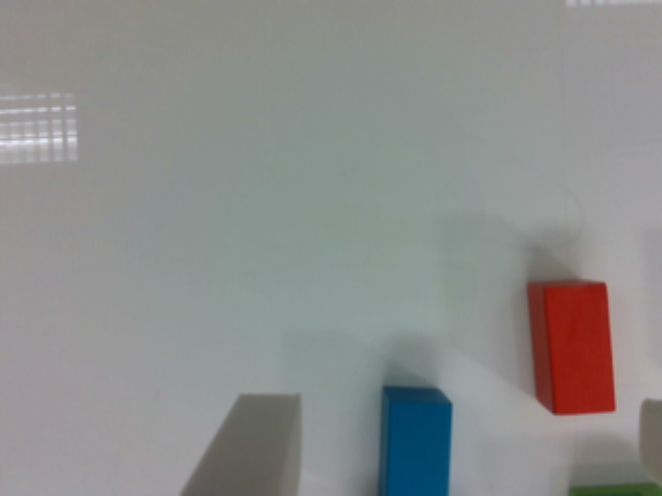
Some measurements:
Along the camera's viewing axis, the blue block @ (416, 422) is 29 centimetres out.
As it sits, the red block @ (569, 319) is 3 centimetres tall.
